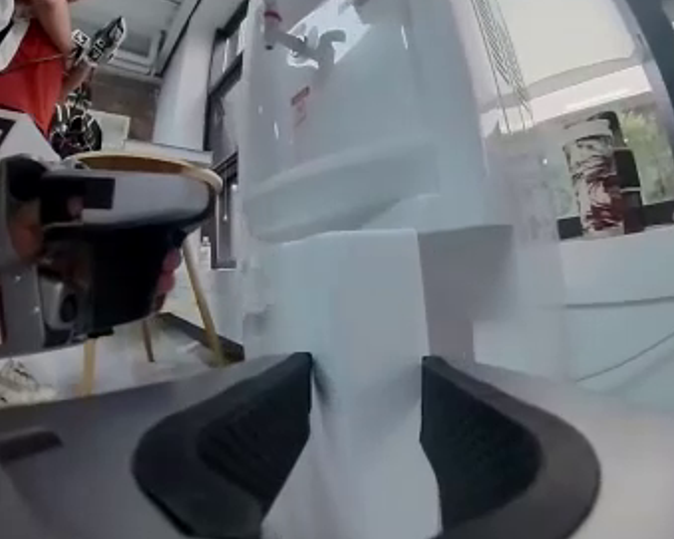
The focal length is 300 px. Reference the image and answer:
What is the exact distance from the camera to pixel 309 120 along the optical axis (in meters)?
0.29

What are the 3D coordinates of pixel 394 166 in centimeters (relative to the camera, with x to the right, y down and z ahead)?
(3.4, -6.1, 16.8)

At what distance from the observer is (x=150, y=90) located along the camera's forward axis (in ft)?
8.92

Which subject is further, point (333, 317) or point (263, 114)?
point (263, 114)

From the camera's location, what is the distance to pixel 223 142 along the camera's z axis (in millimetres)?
2189

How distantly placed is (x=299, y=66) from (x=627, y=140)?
60.4cm

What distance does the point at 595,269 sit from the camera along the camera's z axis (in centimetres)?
34.6

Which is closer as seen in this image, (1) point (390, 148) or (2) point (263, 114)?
(1) point (390, 148)

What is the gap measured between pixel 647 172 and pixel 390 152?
75.8 centimetres

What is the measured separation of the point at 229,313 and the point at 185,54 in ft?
7.47

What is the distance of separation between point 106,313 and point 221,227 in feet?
7.25

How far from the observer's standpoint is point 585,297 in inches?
13.92

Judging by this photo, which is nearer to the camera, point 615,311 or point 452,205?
point 452,205

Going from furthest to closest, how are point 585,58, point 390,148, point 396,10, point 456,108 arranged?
1. point 585,58
2. point 396,10
3. point 390,148
4. point 456,108

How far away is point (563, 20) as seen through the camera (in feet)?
1.62

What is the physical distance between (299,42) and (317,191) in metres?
0.23

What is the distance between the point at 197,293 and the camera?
1.06 meters

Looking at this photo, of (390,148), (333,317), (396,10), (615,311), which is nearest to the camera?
(333,317)

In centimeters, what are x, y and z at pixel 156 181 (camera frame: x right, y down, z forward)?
(-10.5, -4.7, 15.6)

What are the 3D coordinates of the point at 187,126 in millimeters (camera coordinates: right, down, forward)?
(-1212, -1091, 2107)

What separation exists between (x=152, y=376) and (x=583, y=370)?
4.591 feet

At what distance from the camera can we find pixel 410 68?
0.19 meters

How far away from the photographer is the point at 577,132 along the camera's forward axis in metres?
0.34
